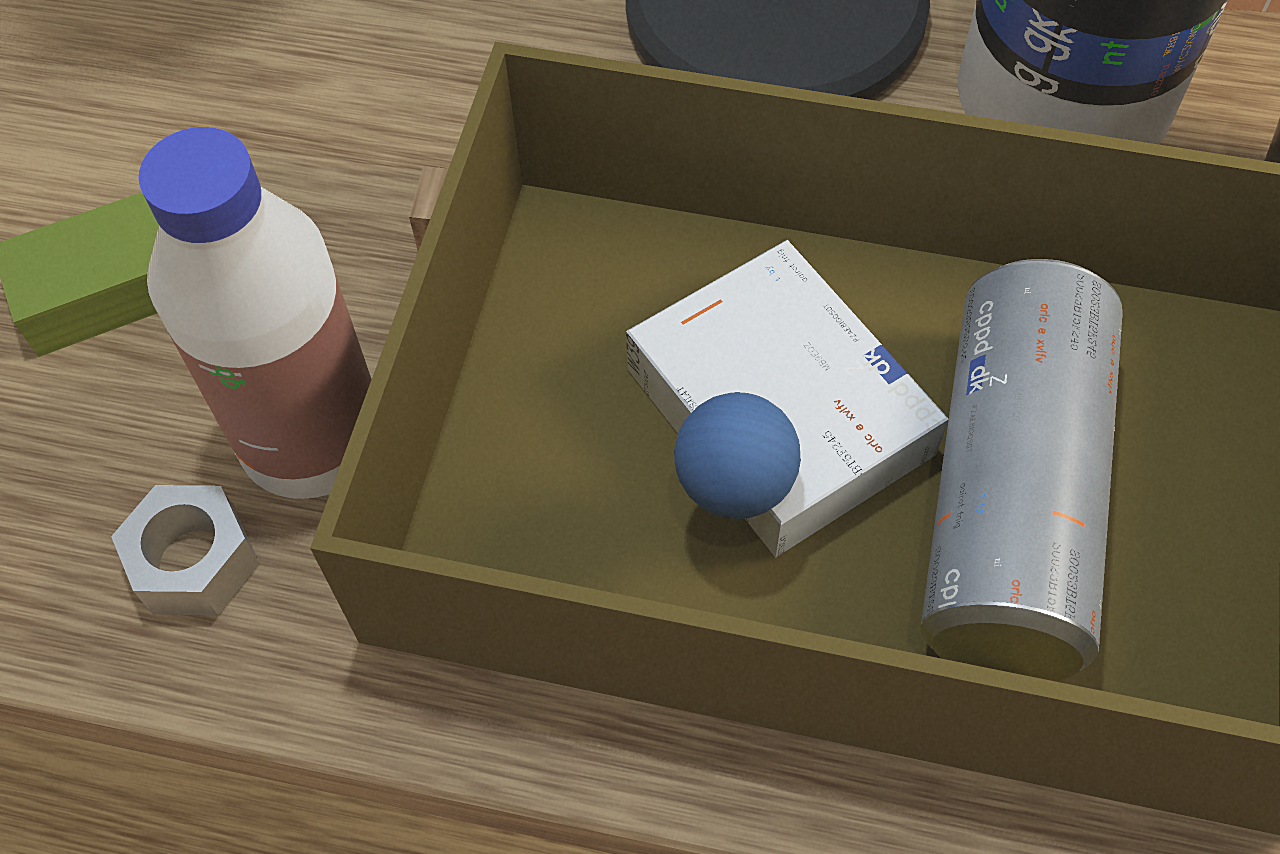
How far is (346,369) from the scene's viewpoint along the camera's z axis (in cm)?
46.2

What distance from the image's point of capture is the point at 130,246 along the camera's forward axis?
1.739 feet

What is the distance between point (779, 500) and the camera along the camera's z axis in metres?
0.45

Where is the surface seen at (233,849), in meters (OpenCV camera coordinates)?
(-0.312, 0.324, 1.107)

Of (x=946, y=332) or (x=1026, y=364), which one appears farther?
(x=946, y=332)

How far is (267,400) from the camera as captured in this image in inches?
17.54

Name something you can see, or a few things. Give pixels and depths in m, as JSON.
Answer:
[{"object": "ball", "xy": [737, 455], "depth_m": 0.434}, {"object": "nut", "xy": [168, 524], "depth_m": 0.489}]

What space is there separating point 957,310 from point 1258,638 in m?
0.15

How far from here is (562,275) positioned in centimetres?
54.6

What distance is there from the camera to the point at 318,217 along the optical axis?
22.24 inches

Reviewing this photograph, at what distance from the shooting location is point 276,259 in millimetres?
410

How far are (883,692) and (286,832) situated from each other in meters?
0.82

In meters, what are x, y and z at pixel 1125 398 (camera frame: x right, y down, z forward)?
(0.174, -0.010, 0.516)

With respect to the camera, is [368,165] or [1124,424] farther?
[368,165]

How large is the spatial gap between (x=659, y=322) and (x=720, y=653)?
13.6 centimetres

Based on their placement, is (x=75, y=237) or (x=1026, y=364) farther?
(x=75, y=237)

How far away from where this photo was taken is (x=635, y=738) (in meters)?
0.46

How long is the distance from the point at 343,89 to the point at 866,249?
0.23 metres
